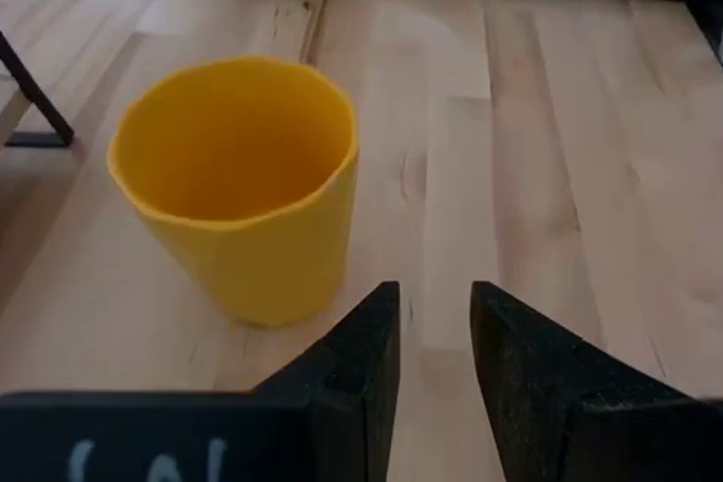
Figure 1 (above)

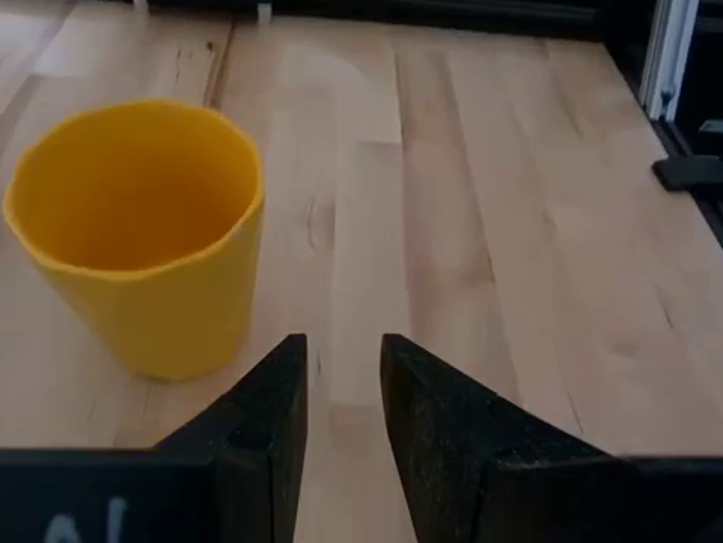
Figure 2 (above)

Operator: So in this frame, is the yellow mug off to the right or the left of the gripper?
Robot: Left
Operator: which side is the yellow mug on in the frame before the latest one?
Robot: Left
